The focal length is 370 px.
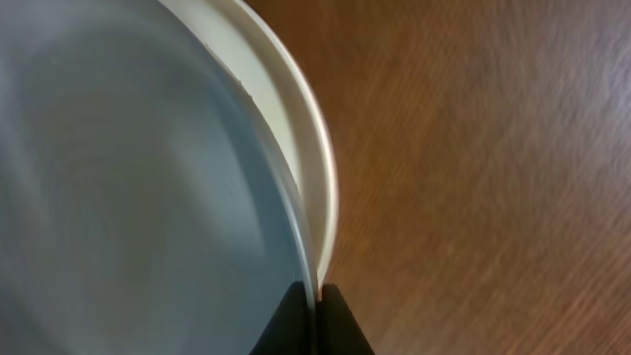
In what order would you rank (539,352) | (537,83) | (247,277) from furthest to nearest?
(539,352)
(537,83)
(247,277)

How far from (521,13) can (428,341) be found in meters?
0.149

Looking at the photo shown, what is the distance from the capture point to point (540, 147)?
0.146 metres

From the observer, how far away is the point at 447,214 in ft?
0.530

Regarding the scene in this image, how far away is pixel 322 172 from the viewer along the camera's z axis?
0.171 m

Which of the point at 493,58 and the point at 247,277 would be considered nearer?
the point at 247,277

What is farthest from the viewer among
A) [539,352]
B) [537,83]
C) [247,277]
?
[539,352]

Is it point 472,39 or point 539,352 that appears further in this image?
point 539,352

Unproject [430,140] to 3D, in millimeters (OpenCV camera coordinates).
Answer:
(48, -16, 155)

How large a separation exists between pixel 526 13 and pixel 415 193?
8.2cm

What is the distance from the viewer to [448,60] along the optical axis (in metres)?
0.145

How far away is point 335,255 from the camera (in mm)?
180

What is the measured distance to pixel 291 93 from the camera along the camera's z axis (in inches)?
6.52

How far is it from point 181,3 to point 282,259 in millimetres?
133

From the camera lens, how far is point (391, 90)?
0.153m

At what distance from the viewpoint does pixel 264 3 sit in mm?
156

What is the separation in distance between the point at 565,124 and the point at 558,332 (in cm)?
9.2

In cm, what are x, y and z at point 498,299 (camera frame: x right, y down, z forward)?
(8.2, 5.5, 16.6)

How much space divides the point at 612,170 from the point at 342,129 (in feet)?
0.349

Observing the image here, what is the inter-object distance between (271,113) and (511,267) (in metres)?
0.126

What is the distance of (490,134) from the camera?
14.9cm

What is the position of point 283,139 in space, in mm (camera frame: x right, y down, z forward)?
(-15, -18, 171)
